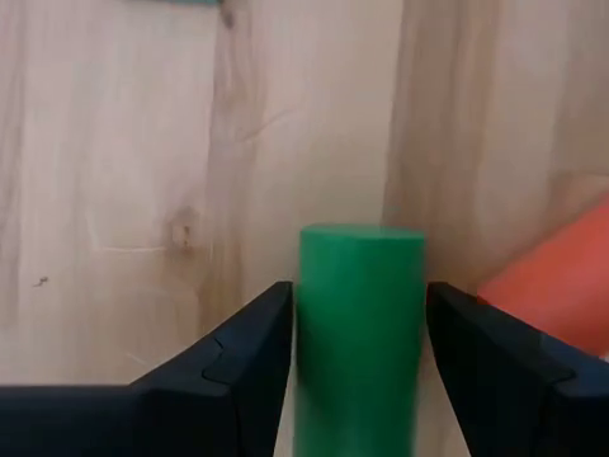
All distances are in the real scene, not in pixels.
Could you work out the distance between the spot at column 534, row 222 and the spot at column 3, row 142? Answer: My estimate is 5.5 inches.
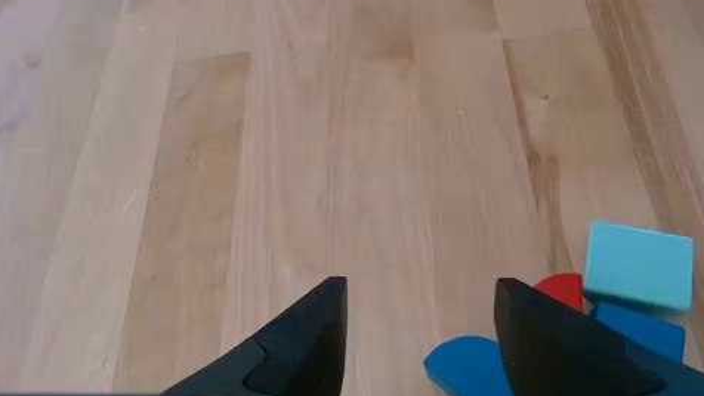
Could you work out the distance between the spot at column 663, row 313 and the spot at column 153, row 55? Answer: My estimate is 11.7 inches.
